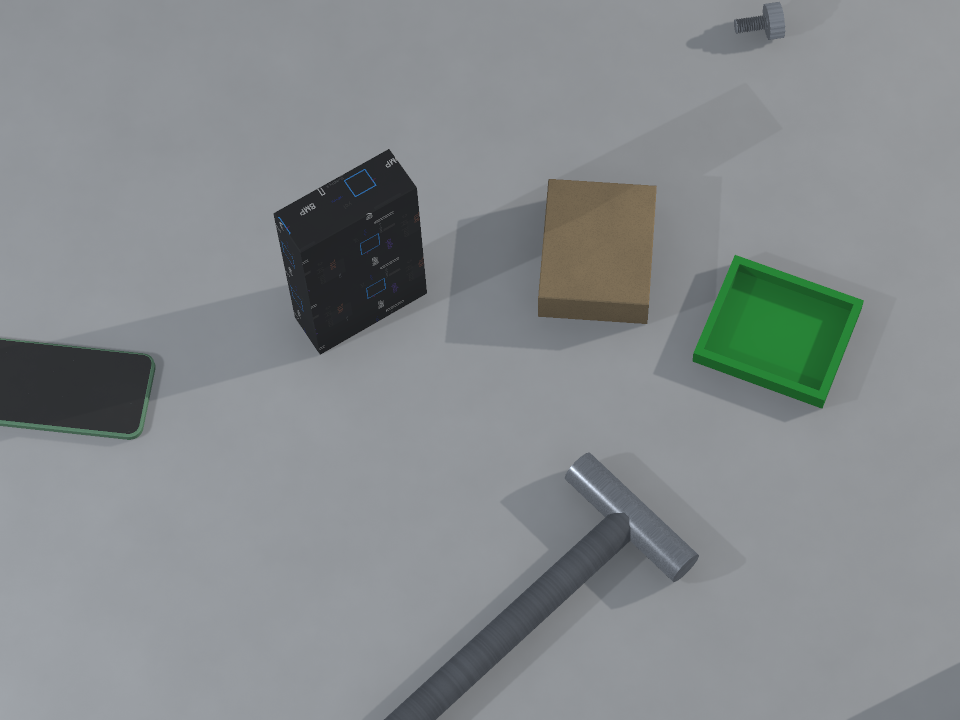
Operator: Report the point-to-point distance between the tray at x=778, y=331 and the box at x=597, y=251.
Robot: 0.15 m.
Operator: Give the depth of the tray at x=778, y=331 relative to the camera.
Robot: 1.87 m.
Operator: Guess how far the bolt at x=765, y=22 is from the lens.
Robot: 1.96 m.
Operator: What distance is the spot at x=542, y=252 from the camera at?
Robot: 1.86 m.
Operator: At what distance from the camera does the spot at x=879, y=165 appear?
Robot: 1.93 m.
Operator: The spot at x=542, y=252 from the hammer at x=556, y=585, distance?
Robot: 0.26 m.
